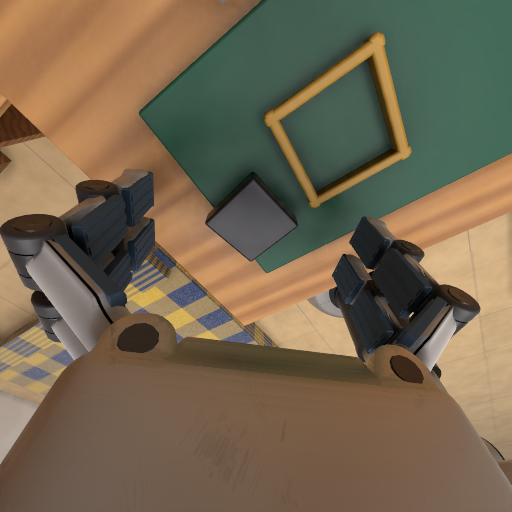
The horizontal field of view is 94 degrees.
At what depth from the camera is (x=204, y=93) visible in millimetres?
128

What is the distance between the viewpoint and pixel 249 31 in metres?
0.114

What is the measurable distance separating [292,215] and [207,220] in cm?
5.7

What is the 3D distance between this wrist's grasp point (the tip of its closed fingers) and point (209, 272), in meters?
0.080

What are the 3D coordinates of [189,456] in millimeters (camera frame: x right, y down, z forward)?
(-10, 29, 35)

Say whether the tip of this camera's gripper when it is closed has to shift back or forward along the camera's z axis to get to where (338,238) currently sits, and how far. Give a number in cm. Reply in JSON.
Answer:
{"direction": "forward", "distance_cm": 4.4}

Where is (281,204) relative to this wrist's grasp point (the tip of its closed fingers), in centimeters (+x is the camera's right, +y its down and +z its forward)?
(1.7, -1.8, 0.7)

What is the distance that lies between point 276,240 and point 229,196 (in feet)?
0.141

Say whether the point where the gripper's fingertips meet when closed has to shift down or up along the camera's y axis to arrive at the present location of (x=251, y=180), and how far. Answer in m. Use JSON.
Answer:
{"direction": "up", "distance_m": 0.029}

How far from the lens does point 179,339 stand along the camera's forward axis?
1365 millimetres

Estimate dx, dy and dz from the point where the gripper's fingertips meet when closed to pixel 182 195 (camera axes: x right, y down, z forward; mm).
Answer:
(-51, -27, 21)

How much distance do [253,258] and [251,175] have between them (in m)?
0.058

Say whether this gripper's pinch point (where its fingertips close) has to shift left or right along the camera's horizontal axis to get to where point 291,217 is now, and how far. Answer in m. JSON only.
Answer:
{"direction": "right", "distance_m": 0.024}

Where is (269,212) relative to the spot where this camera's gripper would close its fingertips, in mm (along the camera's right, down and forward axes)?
(9, -12, 5)

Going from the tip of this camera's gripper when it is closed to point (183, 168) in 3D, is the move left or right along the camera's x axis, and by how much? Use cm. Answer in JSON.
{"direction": "left", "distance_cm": 4.5}

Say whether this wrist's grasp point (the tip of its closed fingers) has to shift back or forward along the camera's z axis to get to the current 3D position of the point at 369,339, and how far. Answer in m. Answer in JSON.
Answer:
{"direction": "back", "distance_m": 0.028}

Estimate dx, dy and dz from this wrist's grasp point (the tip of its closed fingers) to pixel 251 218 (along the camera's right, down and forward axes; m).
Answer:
(-0.002, -0.009, 0.007)

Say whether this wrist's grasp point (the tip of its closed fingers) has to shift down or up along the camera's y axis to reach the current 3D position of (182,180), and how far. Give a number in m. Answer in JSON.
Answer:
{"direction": "up", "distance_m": 0.036}

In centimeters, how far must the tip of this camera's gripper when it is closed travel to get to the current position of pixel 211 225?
3.1

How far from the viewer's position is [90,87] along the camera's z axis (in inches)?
5.21
